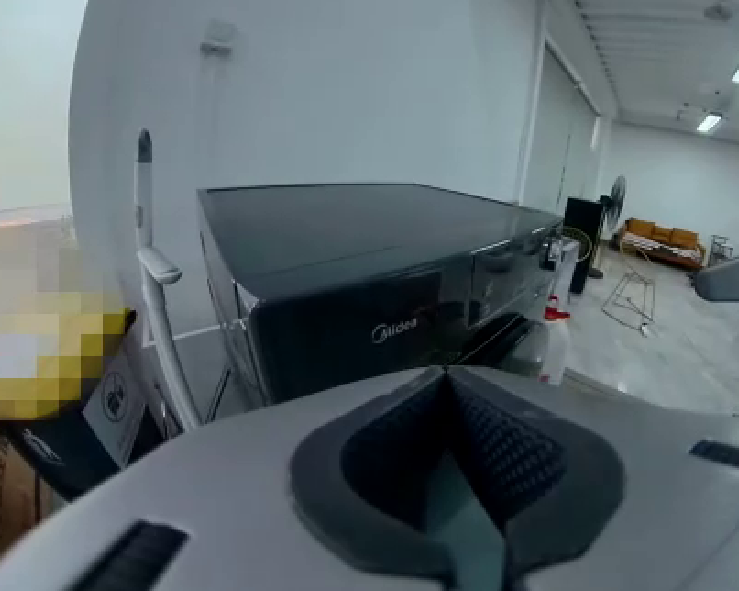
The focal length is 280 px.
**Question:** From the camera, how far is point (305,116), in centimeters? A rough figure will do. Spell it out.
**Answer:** Seventy-five centimetres

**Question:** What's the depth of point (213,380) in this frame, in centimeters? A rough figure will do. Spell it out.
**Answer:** Seventy-six centimetres

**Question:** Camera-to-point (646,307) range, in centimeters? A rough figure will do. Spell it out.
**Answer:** Two hundred nine centimetres

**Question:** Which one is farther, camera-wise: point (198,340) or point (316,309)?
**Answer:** Point (198,340)

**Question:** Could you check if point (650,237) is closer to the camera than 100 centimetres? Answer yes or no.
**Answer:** No

